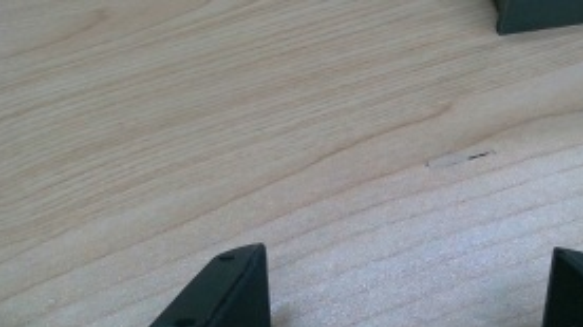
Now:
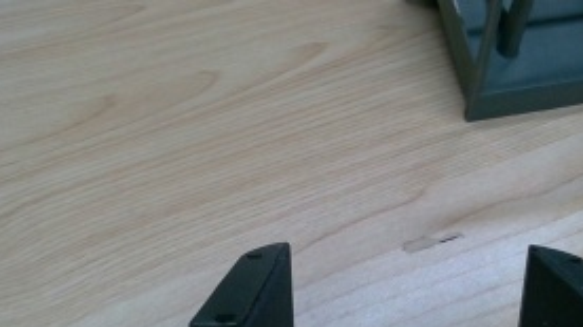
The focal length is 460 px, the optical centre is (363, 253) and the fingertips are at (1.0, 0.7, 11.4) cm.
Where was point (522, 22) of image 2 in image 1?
out of view
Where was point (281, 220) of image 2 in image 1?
[289, 134]
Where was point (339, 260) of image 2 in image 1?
[352, 176]
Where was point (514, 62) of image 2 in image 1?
out of view
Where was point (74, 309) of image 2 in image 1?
[54, 224]
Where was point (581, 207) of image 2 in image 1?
out of view
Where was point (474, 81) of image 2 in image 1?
out of view
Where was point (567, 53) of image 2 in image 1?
out of view
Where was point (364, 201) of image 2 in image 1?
[383, 115]
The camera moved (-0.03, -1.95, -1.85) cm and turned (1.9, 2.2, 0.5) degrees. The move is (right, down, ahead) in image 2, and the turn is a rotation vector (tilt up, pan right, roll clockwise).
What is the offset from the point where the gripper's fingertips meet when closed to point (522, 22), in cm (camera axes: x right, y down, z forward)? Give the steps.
Same point in image 1: out of view, so can't triangulate
Depth by eye ~ 17.0 cm
Right of the camera = (x - centre x) * depth / focal length = (522 - 363) * 17.0 / 460 = 5.9 cm
Down from the camera = (y - centre y) * depth / focal length = (22 - 253) * 17.0 / 460 = -8.5 cm
From the fingertips = (right, down, depth) - fingertips = (5.9, -8.5, 17.0) - (1.0, 0.7, 11.4) = (4.9, -9.2, 5.6) cm
If I closed now, would that point be between the fingertips? no
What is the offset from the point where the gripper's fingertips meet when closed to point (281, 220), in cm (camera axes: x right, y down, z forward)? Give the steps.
Same point in image 1: (289, 134)
Lens distortion: small
With the camera's turn undone = (289, 134) rotated by (-1.9, -2.2, -0.5) degrees = (270, 150)
Disparity in y = 150 - 220 = -70 px
Pixels from centre = 150 - 253 = -103 px
Depth = (focal length * move down - pixels from centre * move ahead) / disparity = (460 * (-1.95) - (-103) * (-1.85)) / (-70) = (-897 - 190.55) / (-70) = -1087.55 / (-70) = 15.5 cm
Right of the camera = (x - centre x) * depth / focal length = (281 - 363) * 15.5 / 460 = -2.8 cm
Down from the camera = (y - centre y) * depth / focal length = (220 - 253) * 15.5 / 460 = -1.1 cm
From the fingertips = (right, down, depth) - fingertips = (-2.8, -1.1, 15.5) - (1.0, 0.7, 11.4) = (-3.8, -1.8, 4.1) cm
If I closed now, would that point be between the fingertips? no
